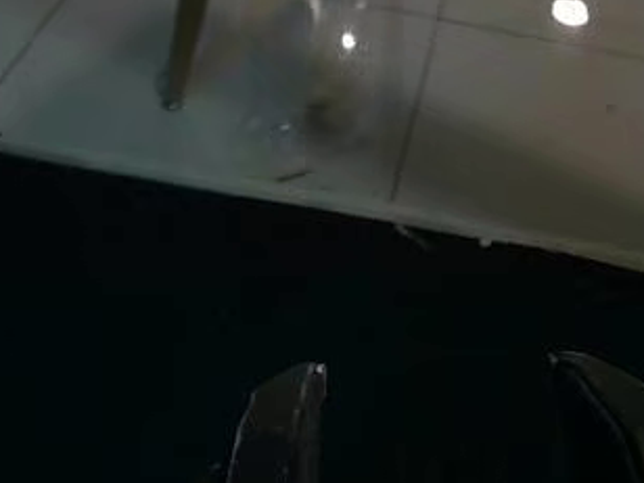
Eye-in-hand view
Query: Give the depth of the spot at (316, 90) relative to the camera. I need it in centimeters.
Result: 114.9 centimeters.
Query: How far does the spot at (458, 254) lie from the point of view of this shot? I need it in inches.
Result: 38.8 inches.
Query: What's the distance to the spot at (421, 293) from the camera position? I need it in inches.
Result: 37.2 inches.
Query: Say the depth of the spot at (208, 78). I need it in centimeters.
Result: 114.7 centimeters.
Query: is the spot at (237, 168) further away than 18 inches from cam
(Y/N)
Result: Y.
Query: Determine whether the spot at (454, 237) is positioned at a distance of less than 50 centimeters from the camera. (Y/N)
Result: N.
